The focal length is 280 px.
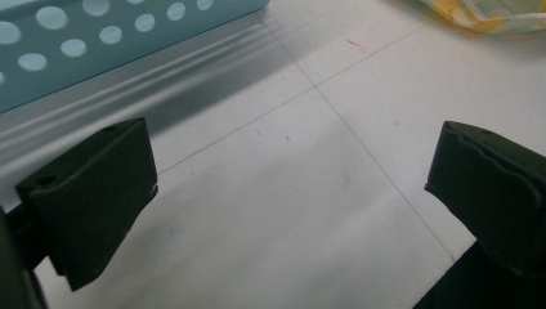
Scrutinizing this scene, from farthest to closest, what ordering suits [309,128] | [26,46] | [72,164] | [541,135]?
[541,135]
[309,128]
[26,46]
[72,164]

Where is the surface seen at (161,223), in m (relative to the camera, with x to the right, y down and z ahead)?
(-0.046, 0.028, 0.115)

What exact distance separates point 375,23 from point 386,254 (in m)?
0.138

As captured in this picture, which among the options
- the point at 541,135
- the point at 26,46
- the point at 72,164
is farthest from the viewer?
the point at 541,135

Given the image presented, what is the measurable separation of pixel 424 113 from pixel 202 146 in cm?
12.3

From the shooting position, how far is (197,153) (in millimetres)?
128

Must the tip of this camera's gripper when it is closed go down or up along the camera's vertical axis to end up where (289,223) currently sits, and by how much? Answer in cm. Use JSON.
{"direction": "down", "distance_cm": 3.5}

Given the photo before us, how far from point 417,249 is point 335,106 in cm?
8.0

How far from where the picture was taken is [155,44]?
0.137 m

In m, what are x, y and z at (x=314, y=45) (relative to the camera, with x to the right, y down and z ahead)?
(0.024, -0.063, 0.162)

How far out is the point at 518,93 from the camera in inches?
6.90

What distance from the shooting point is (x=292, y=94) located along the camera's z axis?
0.485 ft

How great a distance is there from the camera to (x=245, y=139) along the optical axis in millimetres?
134

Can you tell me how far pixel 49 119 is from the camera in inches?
4.82

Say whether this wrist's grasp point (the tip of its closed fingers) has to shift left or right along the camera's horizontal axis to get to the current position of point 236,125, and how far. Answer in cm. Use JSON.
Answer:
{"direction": "left", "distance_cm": 2.3}

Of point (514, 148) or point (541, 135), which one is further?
point (541, 135)

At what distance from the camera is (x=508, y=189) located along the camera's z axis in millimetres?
60

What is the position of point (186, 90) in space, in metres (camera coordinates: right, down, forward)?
(-0.043, -0.032, 0.139)

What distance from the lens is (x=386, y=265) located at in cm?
12.4

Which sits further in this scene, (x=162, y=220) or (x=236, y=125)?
(x=236, y=125)

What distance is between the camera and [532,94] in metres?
0.176

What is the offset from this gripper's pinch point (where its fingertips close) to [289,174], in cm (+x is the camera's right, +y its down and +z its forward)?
(0.3, 1.4, 2.4)

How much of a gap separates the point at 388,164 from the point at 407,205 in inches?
0.87

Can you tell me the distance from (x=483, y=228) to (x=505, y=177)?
0.015 m

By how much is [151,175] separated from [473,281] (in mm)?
127

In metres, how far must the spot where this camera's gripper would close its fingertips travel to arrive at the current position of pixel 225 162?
0.035

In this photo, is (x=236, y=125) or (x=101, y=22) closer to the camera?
(x=101, y=22)
